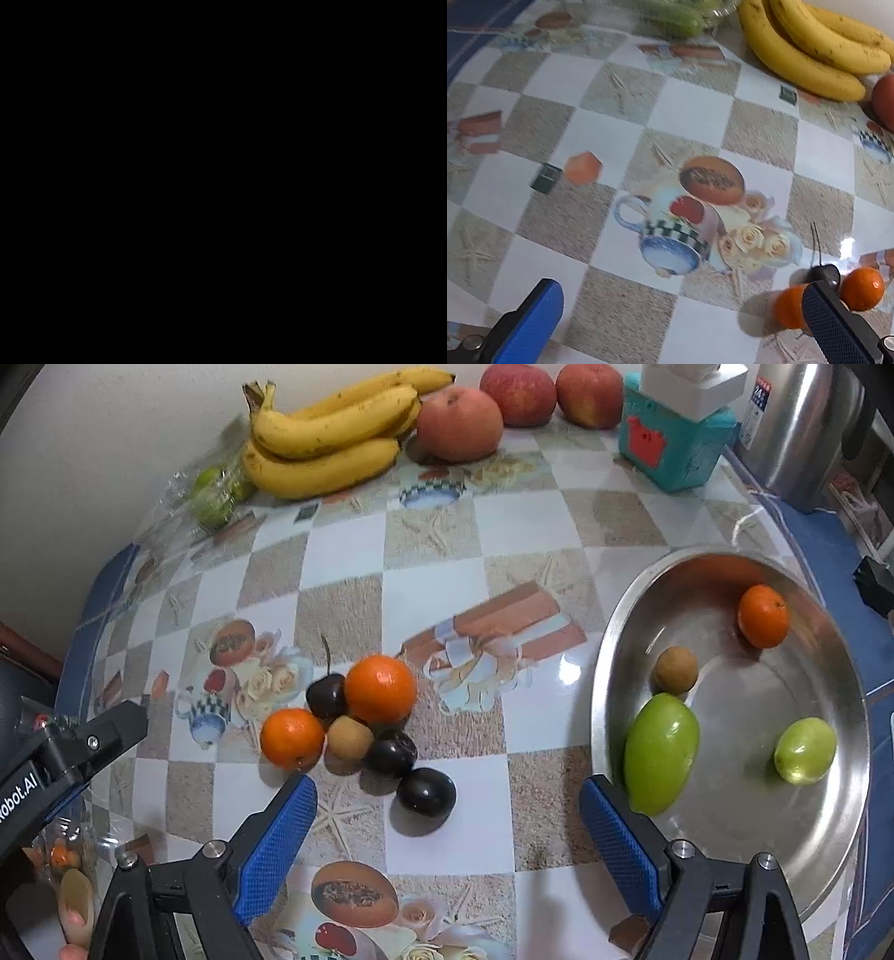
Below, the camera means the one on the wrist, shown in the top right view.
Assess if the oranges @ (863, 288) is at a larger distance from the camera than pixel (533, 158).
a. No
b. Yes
a.
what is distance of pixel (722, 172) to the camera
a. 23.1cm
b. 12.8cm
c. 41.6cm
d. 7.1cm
a.
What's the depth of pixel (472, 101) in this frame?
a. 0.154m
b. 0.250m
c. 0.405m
b.
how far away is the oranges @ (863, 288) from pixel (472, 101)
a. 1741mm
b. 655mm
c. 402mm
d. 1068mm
c.
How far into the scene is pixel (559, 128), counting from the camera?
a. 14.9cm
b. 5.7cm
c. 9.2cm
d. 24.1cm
d.
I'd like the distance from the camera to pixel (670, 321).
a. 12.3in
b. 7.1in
b.
